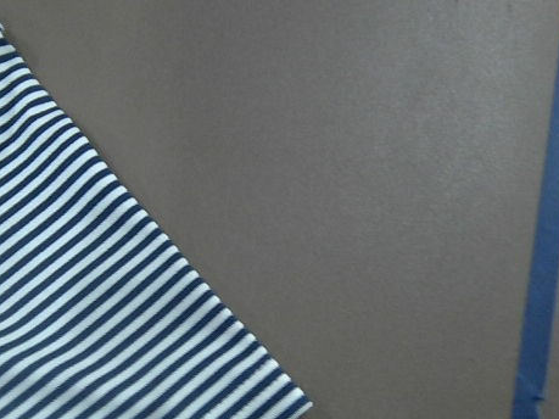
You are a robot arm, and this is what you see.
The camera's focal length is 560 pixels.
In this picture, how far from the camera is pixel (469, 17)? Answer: Around 9.0 inches.
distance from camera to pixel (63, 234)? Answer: Around 8.4 inches.
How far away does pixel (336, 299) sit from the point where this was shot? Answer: Around 8.0 inches.
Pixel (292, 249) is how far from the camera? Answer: Around 8.2 inches.
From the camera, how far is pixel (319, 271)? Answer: Around 8.1 inches.
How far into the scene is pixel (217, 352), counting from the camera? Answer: Around 7.9 inches.
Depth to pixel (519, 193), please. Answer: Around 8.3 inches.
